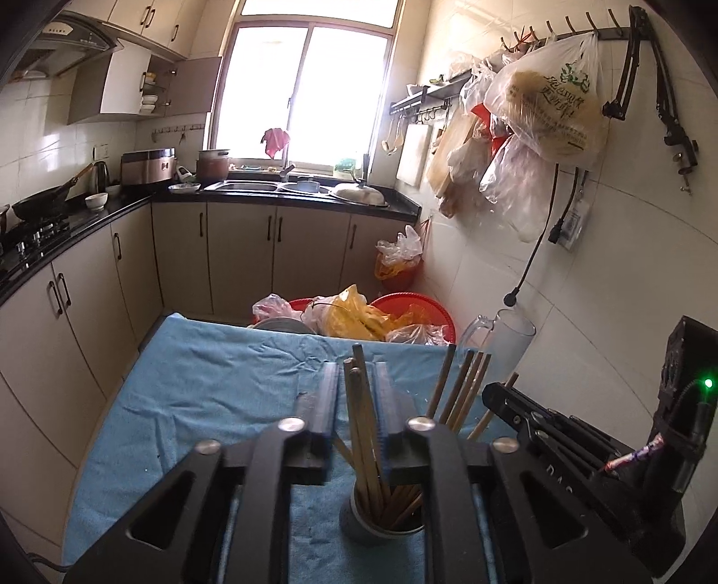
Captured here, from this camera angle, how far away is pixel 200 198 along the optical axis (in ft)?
3.831

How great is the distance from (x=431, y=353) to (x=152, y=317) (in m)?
1.576

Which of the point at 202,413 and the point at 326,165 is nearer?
the point at 202,413

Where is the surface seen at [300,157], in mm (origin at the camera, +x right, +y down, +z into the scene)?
(-398, -993, 1726)

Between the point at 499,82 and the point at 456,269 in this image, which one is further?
the point at 456,269

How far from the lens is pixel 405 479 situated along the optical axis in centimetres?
6.7

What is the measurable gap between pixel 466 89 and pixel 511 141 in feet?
0.897

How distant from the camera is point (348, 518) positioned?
0.211 m

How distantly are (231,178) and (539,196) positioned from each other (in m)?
1.741

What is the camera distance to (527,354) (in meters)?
0.591

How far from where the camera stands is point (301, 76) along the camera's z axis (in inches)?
55.44

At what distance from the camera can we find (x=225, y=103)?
1418 millimetres

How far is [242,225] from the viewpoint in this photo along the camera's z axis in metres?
1.278

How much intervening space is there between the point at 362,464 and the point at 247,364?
1.013 feet

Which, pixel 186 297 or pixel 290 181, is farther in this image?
pixel 290 181

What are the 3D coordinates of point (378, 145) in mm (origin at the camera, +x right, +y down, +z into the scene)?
(139, -990, 1583)

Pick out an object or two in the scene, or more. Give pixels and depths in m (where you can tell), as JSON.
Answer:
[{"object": "grey holder cup", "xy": [382, 523]}, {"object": "blue cloth", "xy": [202, 382], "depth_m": 0.368}]

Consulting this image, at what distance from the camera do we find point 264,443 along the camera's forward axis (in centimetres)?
6.8
